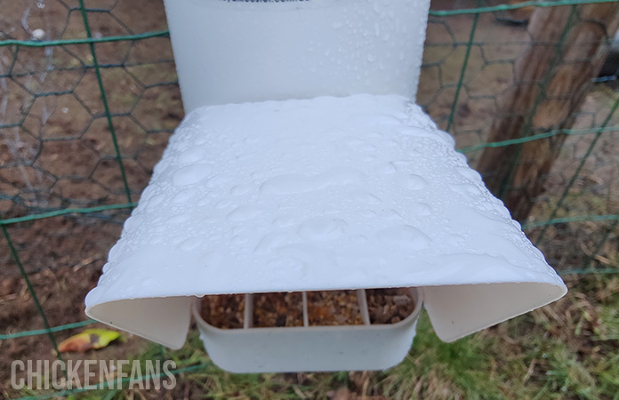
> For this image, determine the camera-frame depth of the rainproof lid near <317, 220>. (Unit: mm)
approx. 400 millimeters
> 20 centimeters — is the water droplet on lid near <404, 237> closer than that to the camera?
no
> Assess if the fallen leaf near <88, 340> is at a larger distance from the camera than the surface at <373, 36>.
yes
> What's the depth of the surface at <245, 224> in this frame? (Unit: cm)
approx. 40.4 centimeters
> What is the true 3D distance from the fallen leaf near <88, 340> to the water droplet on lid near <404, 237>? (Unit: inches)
approx. 18.7 inches
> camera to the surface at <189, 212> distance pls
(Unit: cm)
approx. 41.8 centimeters
